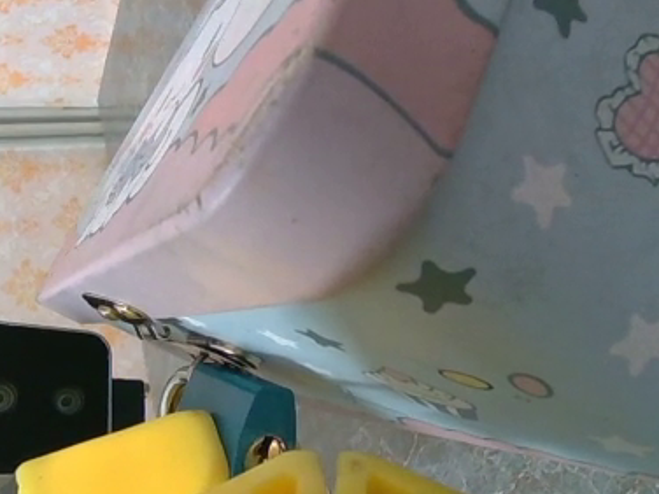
Input: please estimate depth for pixel (581, 70)
(1) 6.5 cm
(2) 3.9 cm
Output: 1
Input: Depth of pixel (81, 303) from the viewer?
(1) 13.2 cm
(2) 6.4 cm
Output: 1
Input: Give me the depth of pixel (116, 267).
(1) 5.1 cm
(2) 1.6 cm
(3) 2.8 cm
(4) 9.3 cm
Output: 4
Input: How far is pixel (93, 169) from where the picture was taken?
(1) 41.1 cm
(2) 20.1 cm
(3) 83.8 cm
Output: 3
Input: What distance is pixel (584, 405) from the camera at?
(1) 13.5 cm
(2) 7.6 cm
Output: 2
Input: What distance separates pixel (505, 28) from the camera?
(1) 6.1 cm
(2) 2.9 cm
(3) 4.2 cm
Output: 1
